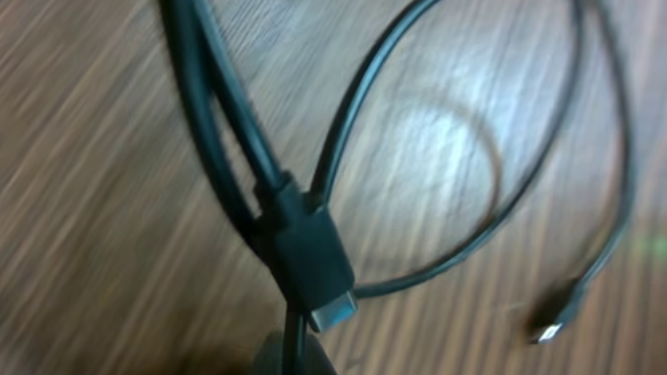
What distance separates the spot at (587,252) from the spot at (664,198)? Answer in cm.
6.2

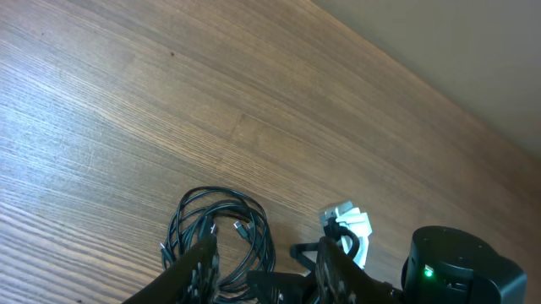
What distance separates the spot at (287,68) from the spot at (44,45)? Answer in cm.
33.0

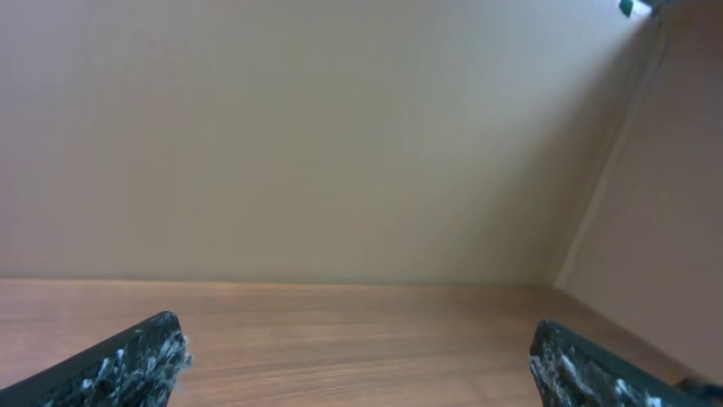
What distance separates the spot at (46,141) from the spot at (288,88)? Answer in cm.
34.9

